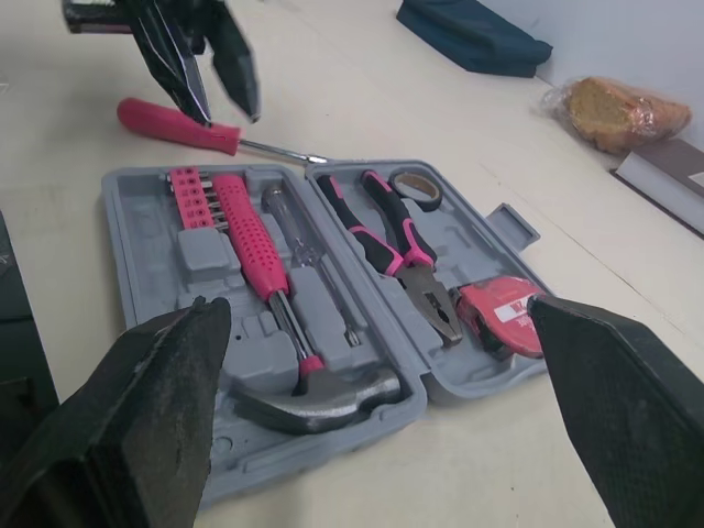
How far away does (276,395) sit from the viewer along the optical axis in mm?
185

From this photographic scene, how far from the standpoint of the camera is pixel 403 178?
13.84 inches

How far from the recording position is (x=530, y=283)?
281 mm

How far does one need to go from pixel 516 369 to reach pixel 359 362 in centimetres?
8.7

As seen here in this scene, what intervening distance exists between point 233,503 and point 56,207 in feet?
0.640

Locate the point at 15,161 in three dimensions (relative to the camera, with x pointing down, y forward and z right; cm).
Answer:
(-6.5, 26.3, -21.0)

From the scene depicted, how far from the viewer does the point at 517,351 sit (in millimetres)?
239

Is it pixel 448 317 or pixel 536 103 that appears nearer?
pixel 448 317

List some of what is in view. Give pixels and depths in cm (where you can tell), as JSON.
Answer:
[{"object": "pink-handled hammer", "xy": [257, 237], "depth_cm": 24.4}, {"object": "loose pink screwdriver", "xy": [177, 123]}, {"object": "pink bit strip", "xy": [186, 188], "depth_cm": 26.0}]

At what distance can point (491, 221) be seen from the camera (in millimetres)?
323

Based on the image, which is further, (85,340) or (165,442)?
(85,340)

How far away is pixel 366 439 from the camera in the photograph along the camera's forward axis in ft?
0.588

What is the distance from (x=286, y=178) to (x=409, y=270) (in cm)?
10.5

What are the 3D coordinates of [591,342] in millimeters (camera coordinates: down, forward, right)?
(13, 75, 41)

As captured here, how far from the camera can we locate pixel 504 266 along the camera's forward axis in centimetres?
30.2

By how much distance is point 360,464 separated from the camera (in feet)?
0.634

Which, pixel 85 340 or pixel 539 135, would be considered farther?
pixel 539 135

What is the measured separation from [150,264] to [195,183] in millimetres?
65
